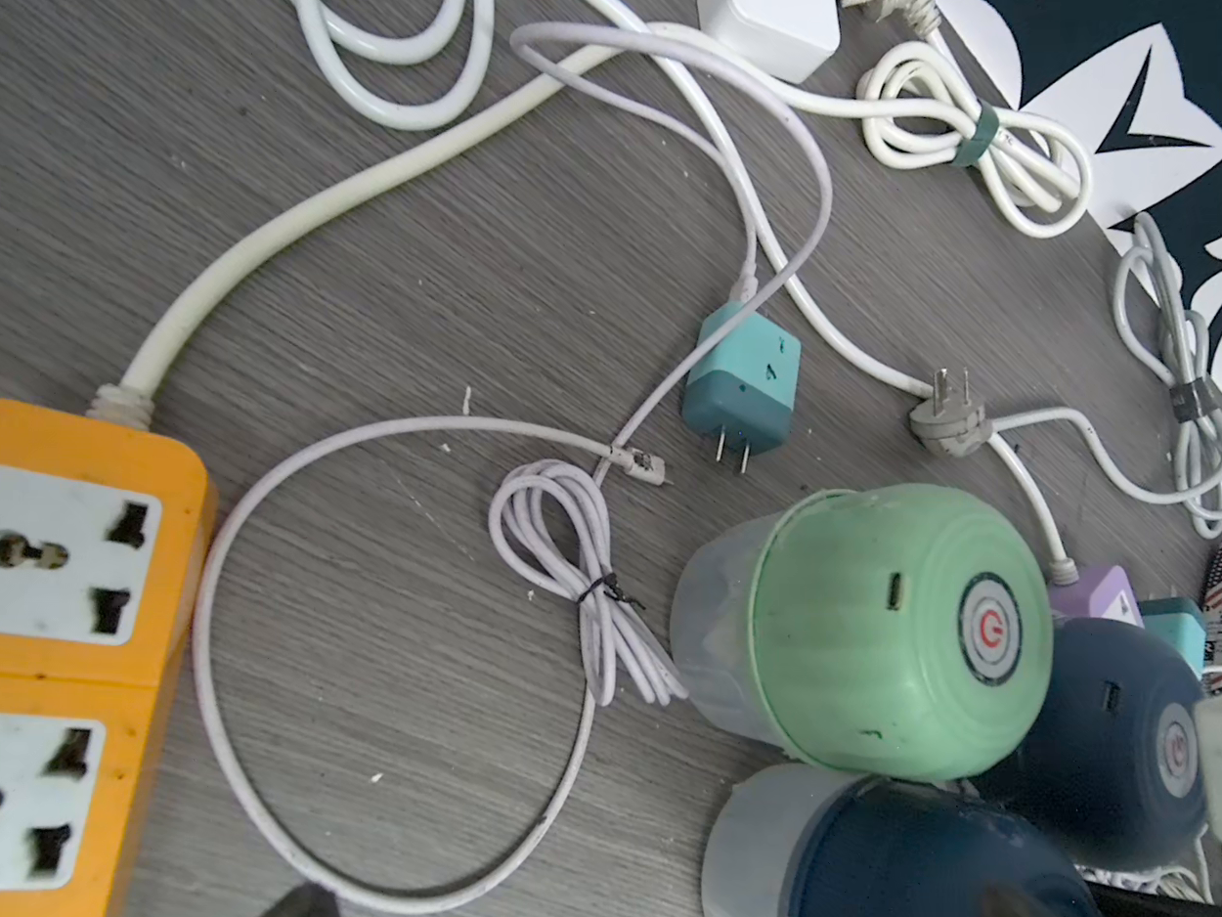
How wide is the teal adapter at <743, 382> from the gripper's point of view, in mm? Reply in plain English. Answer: The teal adapter at <743, 382> is approximately 54 mm in width.
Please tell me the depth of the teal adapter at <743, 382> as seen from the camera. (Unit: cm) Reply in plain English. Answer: In camera coordinates, the teal adapter at <743, 382> has a depth of 25.5 cm.
